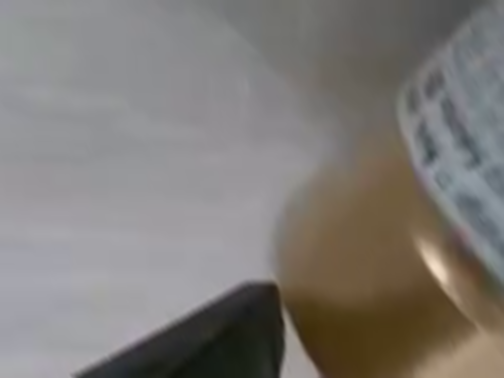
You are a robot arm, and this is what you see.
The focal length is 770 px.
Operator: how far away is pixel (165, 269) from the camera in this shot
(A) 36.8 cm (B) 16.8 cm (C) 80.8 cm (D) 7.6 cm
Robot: (B)
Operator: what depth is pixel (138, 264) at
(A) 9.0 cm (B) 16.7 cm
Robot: (B)
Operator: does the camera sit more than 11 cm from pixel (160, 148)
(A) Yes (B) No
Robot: (A)
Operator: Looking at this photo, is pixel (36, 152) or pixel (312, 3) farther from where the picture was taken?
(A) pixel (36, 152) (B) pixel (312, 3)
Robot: (A)
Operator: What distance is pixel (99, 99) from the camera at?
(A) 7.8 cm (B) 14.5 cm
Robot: (B)
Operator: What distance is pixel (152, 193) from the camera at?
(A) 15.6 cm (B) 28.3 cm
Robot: (A)
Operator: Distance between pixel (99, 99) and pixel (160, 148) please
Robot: 1.4 cm
